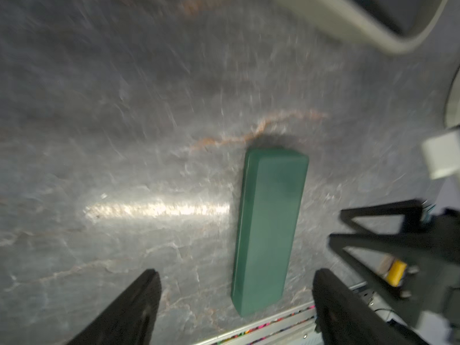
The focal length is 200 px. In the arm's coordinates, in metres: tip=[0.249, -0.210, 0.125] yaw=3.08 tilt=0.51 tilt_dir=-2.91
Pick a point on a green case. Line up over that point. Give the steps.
Green case: pixel (274, 176)
Where the gripper would land: (178, 190)
Gap right in the image ≈ 0.094 m
Gap up in the image ≈ 0.005 m
Image right, in the arm's axes = (cos(yaw), sin(yaw)) = (cos(3.08), sin(3.08)) = (-0.998, 0.062)
Image up, in the arm's axes = (-sin(yaw), cos(yaw)) = (-0.062, -0.998)
Move = gap right * image right + gap up * image up = 0.094 * (-0.998, 0.062) + 0.005 * (-0.062, -0.998) = (-0.094, 0.001) m
Target = tip + move = (0.249, -0.210) + (-0.094, 0.001) = (0.155, -0.209) m
Distance to move = sqrt((-0.094)^2 + 0.001^2) = 0.094 m
Lined up before the move (within 0.02 m)? 0.094 >= 0.02, so no
